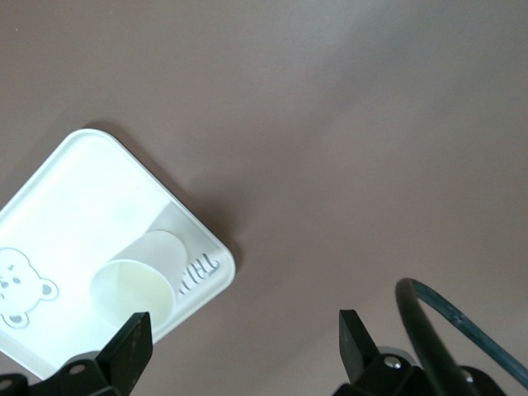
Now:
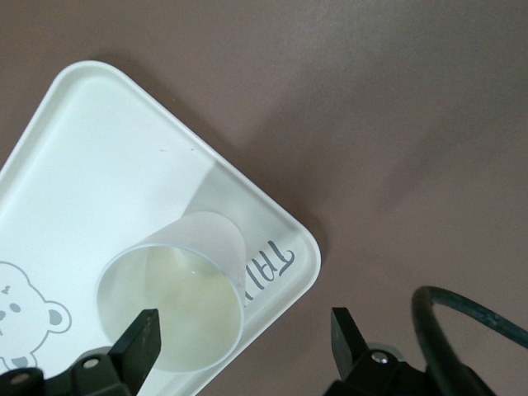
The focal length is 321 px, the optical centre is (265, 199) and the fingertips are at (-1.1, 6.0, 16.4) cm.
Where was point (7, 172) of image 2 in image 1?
[20, 195]
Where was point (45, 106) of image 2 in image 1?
[54, 156]
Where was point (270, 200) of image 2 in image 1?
[205, 229]
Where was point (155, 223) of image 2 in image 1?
[127, 236]
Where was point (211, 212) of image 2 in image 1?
[165, 231]
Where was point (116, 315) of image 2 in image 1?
[100, 299]
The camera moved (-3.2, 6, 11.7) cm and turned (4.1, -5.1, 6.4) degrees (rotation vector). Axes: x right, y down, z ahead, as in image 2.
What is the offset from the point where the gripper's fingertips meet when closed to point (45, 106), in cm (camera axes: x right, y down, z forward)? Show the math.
In image 1: (54, 156)
Lens distortion: small
Corrected for the turn = (54, 156) rotated by (-4.1, 5.1, -6.4) degrees = (92, 202)
Parallax in y = 202 − 106 = 96 px
Pixels from centre = 202 − 199 = 3 px
Depth = (focal length × move down − pixels from centre × move ahead) / parallax = (321 × 6 − 3 × 11.7) / 96 = (1926 − 35.1) / 96 = 1890.9 / 96 = 19.7 cm
Right of the camera ≈ -13.7 cm
Down from the camera ≈ -5.8 cm
From the fingertips = (right, down, depth) − fingertips = (-13.7, -5.8, 19.7) − (-1.1, 6.0, 16.4) = (-12.6, -11.8, 3.3) cm
If I closed now, would that point be between the fingertips? no
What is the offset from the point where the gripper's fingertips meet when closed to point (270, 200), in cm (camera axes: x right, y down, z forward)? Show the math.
In image 1: (205, 229)
Lens distortion: small
Corrected for the turn = (205, 229) rotated by (-4.1, 5.1, -6.4) degrees = (239, 257)
Parallax in y = 257 − 200 = 57 px
Pixels from centre = 257 − 199 = 58 px
Depth = (focal length × move down − pixels from centre × move ahead) / parallax = (321 × 6 − 58 × 11.7) / 57 = (1926 − 678.6) / 57 = 1247.4 / 57 = 21.9 cm
Right of the camera = (x − centre x) × depth / focal length = (270 − 265) × 21.9 / 321 = 0.3 cm
Down from the camera = (y − centre y) × depth / focal length = (200 − 199) × 21.9 / 321 = 0.1 cm
From the fingertips = (right, down, depth) − fingertips = (0.3, 0.1, 21.9) − (-1.1, 6.0, 16.4) = (1.4, -5.9, 5.5) cm
If I closed now, would that point be between the fingertips? no
